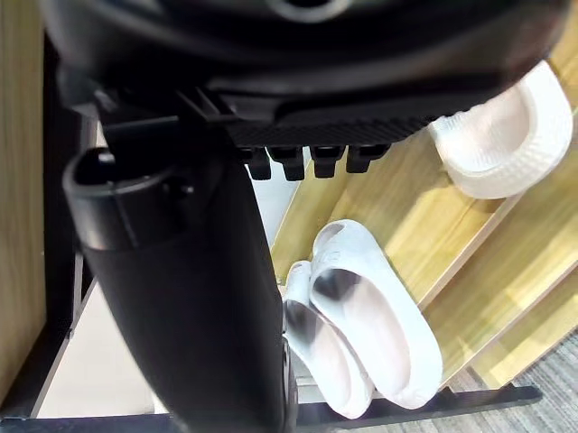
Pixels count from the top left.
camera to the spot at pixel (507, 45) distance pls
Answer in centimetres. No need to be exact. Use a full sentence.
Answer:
The spot at pixel (507, 45) appears at a camera distance of 4 cm.
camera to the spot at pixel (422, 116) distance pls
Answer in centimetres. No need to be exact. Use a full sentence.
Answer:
The spot at pixel (422, 116) appears at a camera distance of 6 cm.
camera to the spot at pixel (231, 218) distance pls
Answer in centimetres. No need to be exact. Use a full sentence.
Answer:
The spot at pixel (231, 218) appears at a camera distance of 6 cm.
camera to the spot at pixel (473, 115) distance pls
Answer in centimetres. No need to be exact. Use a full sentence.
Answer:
The spot at pixel (473, 115) appears at a camera distance of 22 cm.
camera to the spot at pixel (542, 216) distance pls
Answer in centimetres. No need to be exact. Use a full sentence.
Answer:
The spot at pixel (542, 216) appears at a camera distance of 21 cm.
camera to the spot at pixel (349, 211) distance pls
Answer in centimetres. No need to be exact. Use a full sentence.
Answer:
The spot at pixel (349, 211) appears at a camera distance of 40 cm.
